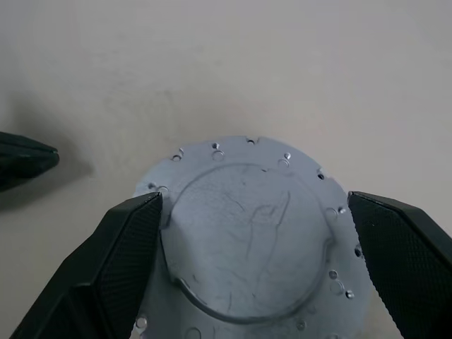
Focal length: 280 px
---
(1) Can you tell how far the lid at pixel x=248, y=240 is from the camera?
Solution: 9.3 centimetres
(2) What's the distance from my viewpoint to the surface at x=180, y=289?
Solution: 8.6 centimetres
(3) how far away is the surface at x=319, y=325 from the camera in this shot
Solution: 8.2 centimetres
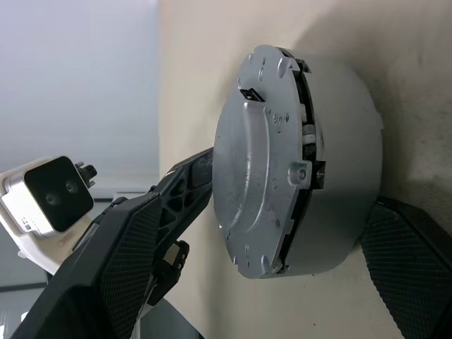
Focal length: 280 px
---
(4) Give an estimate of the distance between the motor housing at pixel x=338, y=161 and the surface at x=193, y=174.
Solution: 9.1 centimetres
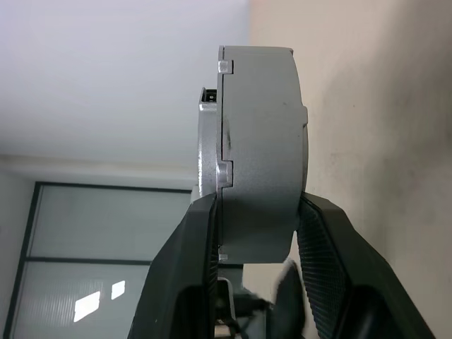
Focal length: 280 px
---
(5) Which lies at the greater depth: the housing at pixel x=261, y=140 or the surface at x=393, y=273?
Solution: the housing at pixel x=261, y=140
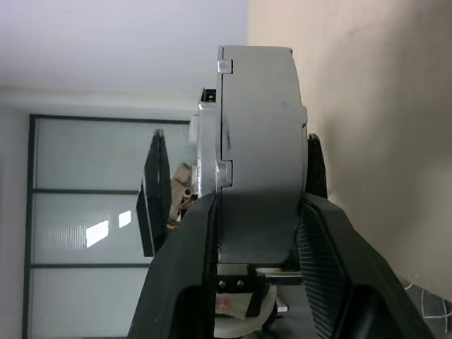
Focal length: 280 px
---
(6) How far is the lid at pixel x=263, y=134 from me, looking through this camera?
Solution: 8.7 centimetres
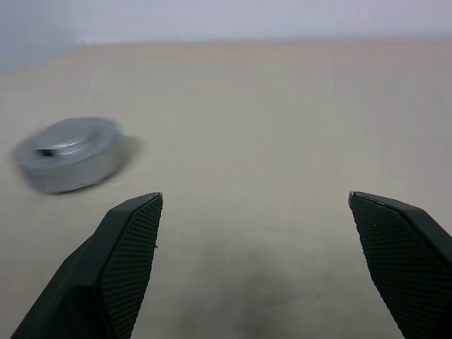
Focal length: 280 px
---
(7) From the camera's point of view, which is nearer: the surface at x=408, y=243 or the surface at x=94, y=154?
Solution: the surface at x=408, y=243
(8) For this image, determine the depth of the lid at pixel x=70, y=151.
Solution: 21.1 centimetres
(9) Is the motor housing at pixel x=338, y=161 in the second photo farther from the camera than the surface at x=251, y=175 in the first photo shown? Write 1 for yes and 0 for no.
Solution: 0
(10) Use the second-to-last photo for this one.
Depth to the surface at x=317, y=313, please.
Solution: 7.5 centimetres
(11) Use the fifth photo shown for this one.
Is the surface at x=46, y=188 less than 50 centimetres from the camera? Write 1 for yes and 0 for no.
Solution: 1
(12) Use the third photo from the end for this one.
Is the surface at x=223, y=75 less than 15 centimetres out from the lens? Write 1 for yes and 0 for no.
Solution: 1
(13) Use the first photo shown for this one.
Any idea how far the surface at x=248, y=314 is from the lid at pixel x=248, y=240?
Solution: 2.2 centimetres
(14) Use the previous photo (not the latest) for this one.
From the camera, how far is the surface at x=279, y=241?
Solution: 9.5 centimetres
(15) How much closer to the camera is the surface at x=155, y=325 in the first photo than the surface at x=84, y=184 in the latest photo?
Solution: 14.4 centimetres
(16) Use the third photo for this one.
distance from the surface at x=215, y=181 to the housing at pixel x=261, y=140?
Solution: 2.0 centimetres
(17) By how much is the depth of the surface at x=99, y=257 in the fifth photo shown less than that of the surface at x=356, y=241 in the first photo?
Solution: 3.4 centimetres
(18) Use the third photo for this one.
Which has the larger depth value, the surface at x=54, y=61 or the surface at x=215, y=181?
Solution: the surface at x=54, y=61
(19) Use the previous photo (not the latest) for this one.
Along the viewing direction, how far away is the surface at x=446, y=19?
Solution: 12.7 centimetres
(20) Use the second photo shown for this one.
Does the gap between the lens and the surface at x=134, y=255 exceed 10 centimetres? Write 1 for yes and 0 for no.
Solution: 0
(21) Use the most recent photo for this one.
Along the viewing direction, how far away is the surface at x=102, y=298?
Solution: 5.9 centimetres
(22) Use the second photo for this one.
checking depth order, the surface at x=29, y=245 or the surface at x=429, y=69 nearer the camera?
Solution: the surface at x=429, y=69
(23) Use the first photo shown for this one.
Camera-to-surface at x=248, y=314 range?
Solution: 8.2 centimetres
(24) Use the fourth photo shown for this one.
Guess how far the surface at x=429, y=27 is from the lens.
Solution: 13.6 centimetres
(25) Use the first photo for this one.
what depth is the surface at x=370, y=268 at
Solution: 8.4 centimetres
